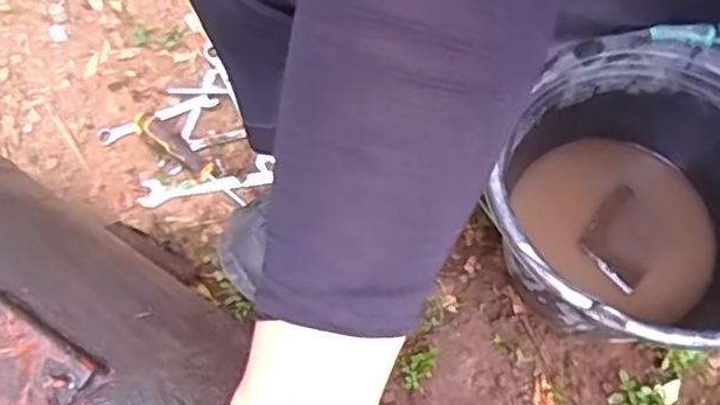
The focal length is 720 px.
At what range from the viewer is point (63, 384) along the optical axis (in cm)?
40.6

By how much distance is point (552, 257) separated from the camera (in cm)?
71.4

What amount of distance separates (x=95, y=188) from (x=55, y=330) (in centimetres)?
36.5

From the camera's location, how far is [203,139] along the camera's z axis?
794mm

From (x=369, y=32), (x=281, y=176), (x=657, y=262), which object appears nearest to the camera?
(x=369, y=32)

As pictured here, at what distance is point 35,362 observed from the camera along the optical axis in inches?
16.20

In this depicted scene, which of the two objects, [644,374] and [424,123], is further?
[644,374]

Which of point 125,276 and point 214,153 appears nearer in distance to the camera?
point 125,276

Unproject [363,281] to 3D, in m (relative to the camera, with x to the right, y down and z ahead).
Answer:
(0.001, 0.028, 0.255)

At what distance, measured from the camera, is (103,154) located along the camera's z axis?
787mm

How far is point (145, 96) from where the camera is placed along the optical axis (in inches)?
32.18

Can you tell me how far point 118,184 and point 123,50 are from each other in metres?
0.161

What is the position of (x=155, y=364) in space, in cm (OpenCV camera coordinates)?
(-12.7, 10.1, 44.5)

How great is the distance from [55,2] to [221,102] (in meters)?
0.233

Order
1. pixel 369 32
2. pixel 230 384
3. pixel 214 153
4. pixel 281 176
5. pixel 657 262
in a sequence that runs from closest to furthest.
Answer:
pixel 369 32 → pixel 281 176 → pixel 230 384 → pixel 657 262 → pixel 214 153

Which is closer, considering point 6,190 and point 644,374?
point 6,190

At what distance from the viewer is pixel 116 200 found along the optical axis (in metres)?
0.770

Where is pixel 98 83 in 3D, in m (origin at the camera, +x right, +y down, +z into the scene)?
(-0.293, -0.133, 0.818)

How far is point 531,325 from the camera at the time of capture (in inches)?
28.45

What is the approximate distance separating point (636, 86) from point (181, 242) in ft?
1.541

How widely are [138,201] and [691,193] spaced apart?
553 mm

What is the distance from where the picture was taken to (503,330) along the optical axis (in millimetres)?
725

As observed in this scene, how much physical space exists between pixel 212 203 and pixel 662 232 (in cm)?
45.3
